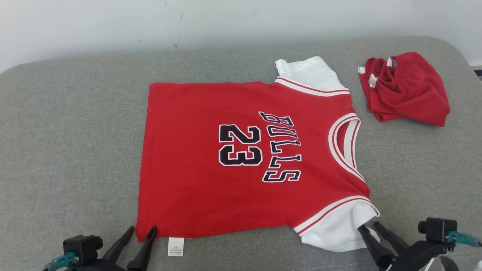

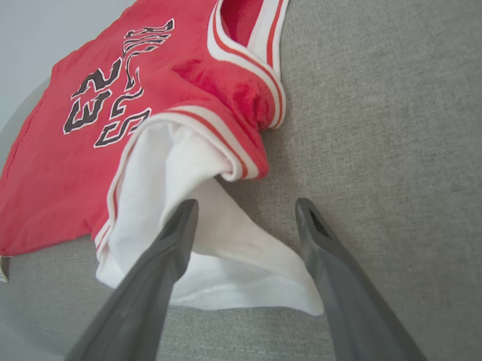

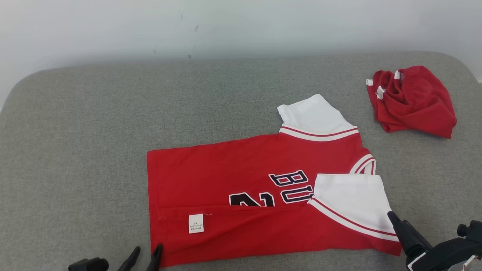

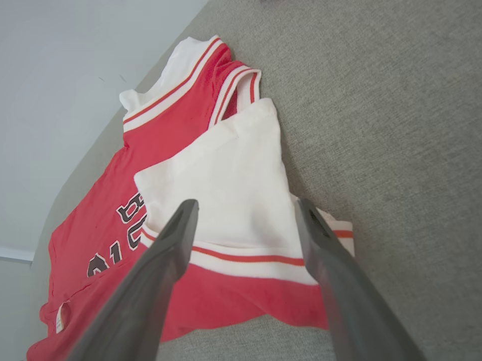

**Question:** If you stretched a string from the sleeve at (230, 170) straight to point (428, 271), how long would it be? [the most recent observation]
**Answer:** 11.8 cm

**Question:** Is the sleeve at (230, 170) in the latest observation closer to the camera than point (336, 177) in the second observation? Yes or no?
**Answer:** No

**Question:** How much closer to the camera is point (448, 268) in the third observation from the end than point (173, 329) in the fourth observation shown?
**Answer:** 9.1 cm

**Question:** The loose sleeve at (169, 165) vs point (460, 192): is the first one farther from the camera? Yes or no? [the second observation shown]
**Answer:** Yes

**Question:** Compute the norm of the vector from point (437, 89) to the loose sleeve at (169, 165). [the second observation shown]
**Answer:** 12.2 cm

